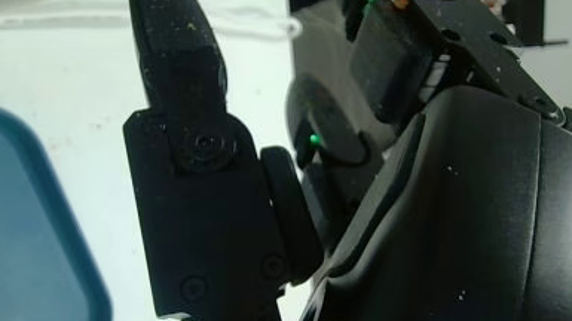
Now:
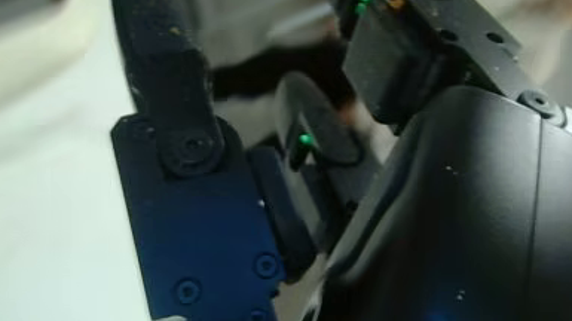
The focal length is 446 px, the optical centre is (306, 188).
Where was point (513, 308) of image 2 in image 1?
on the gripper
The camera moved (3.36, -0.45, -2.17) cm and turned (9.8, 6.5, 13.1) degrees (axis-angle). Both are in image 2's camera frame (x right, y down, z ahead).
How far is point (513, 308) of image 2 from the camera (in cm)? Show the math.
Match in image 1: it moves with the camera, so can't triangulate
Depth by eye ≈ 5.7 cm
